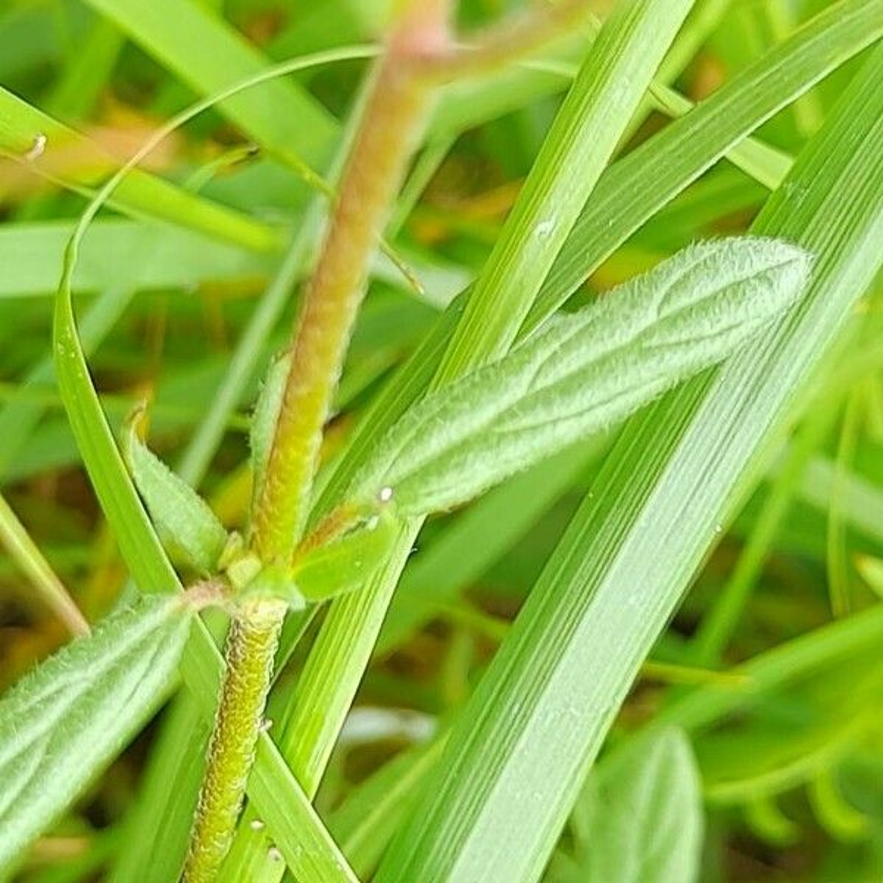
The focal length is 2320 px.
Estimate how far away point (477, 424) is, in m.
0.129
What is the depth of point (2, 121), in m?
0.180
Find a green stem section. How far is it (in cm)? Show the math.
Pixel: (342, 283)
Edge pixels: (262, 557), (417, 5)
Size in the image = √((417 - 262)² + (557 - 5)²) = 573 px
True size ≈ 2.6 cm
Depth = focal length · true size / size in the image = 2320 · 2.6 / 573 = 10.5 cm
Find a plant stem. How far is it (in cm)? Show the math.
Pixel: (234, 736)
Edge pixels: (202, 880), (264, 601)
Size in the image = √((264 - 202)² + (880 - 601)²) = 286 px
True size ≈ 1.7 cm
Depth = focal length · true size / size in the image = 2320 · 1.7 / 286 = 13.8 cm
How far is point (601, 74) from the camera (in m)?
0.157
